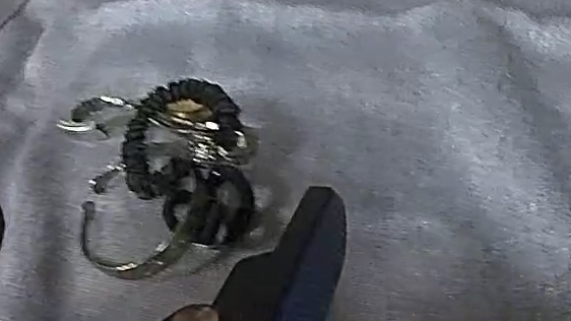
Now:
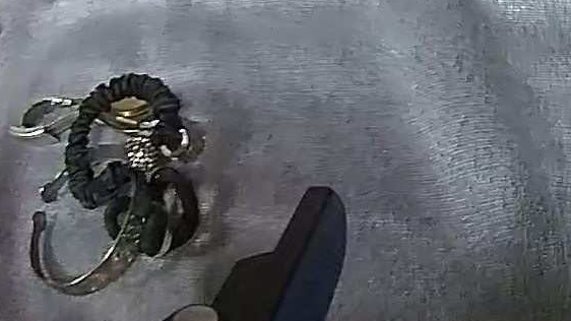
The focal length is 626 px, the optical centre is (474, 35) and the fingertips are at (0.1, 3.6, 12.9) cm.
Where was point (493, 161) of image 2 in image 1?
[530, 172]
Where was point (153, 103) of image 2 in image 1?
[212, 107]
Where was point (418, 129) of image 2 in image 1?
[459, 144]
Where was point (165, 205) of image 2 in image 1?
[221, 200]
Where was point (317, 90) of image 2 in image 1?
[364, 105]
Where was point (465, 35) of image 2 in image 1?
[503, 62]
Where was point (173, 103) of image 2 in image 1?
[232, 108]
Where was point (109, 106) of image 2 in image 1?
[165, 106]
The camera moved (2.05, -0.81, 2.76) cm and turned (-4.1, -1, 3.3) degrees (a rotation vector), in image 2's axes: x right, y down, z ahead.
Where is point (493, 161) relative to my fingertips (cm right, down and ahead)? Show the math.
In image 1: (530, 172)
Lens distortion: small
Corrected for the turn = (530, 172) rotated by (4.1, 1, -3.3) degrees = (547, 122)
Disparity in x = 547 - 493 = 54 px
Pixels from centre = 547 - 474 = 73 px
Depth = (focal length × move right - pixels from centre × move ahead) / disparity = (626 × 2.05 - 73 × 2.76) / 54 = (1283.3 - 201.48) / 54 = 1081.82 / 54 = 20.0 cm
Right of the camera = (x - centre x) × depth / focal length = (493 - 474) × 20.0 / 626 = 0.6 cm
Down from the camera = (y - centre y) × depth / focal length = (161 - 35) × 20.0 / 626 = 4.0 cm
Offset = (right, down, depth) - fingertips = (0.6, 4.0, 20.0) - (0.1, 3.6, 12.9) = (0.5, 0.4, 7.1) cm
If I closed now, would that point be between the fingertips? no
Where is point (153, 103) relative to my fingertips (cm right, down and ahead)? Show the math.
In image 1: (212, 107)
Lens distortion: too large to triangulate
Estimated depth ≈ 21.6 cm
Right of the camera ≈ -12.2 cm
Down from the camera ≈ 2.6 cm
Offset = (right, down, depth) - fingertips = (-12.2, 2.6, 21.6) - (0.1, 3.6, 12.9) = (-12.3, -1.0, 8.7) cm
If I closed now, would that point be between the fingertips? no
